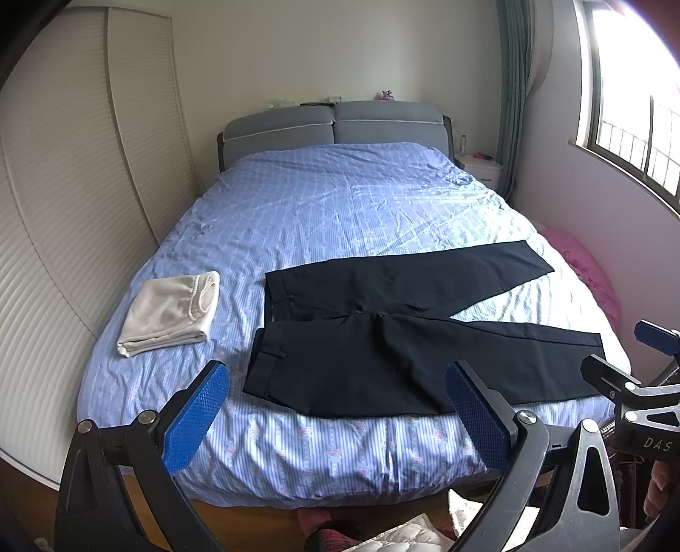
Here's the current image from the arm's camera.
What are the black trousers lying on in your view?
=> The black trousers are lying on the bed.
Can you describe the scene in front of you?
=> I see a bedroom with a bed covered in a blue striped sheet, with black trousers spread out on it and a folded cream garment to their left. There is a white ribbed wardrobe on the left, and a window with a teal curtain on the right. Black gripper jaws with blue pads are visible in the foreground.
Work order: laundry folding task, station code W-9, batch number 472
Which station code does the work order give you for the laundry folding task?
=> The station code is W-9.
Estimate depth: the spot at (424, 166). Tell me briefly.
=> Close to 1405 millimetres.
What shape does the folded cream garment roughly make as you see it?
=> Roughly a rectangle
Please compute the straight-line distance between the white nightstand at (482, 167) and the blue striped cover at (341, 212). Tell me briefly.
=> Looks like 1673 millimetres.
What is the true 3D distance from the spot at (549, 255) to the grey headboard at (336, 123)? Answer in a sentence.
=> My estimate is 1679 millimetres.
